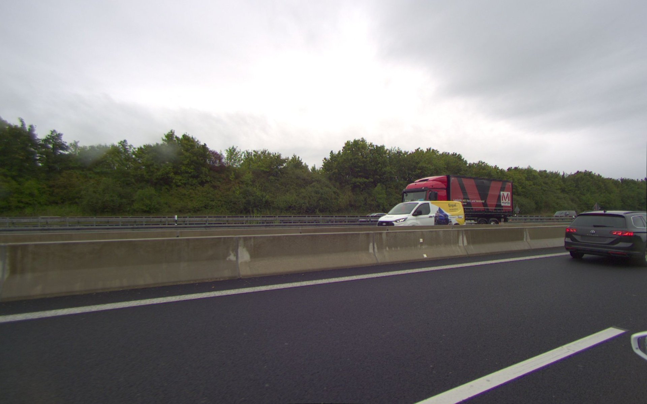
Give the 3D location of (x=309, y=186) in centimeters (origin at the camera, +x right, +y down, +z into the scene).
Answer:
(-258, -272, 5321)

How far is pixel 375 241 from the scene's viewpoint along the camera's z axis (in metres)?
8.66

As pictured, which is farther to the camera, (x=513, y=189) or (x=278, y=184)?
(x=278, y=184)

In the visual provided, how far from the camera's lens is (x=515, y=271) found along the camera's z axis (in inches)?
297

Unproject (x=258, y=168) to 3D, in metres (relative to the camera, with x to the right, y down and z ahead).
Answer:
(-10.92, -5.59, 53.48)

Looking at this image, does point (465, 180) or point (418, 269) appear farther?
point (465, 180)

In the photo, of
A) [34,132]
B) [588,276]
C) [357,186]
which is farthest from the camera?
[357,186]

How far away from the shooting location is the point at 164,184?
46.4 meters

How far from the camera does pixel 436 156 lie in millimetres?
70196

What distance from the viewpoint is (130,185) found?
45.4m

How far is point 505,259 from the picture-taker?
9211mm

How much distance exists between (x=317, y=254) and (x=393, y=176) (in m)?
56.1

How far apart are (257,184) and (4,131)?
30.3m

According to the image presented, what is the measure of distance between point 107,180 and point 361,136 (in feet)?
135

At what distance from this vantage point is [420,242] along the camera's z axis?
30.8 ft

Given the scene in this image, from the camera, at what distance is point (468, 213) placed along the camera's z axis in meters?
18.0

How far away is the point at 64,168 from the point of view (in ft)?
134

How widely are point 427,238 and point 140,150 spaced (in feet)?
159

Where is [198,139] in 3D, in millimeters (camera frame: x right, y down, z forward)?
(-19354, -9441, 50255)

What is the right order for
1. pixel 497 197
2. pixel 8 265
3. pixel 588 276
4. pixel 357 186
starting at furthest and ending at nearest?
pixel 357 186 → pixel 497 197 → pixel 588 276 → pixel 8 265

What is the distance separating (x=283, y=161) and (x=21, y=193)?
3486 cm

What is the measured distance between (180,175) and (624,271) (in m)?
48.2
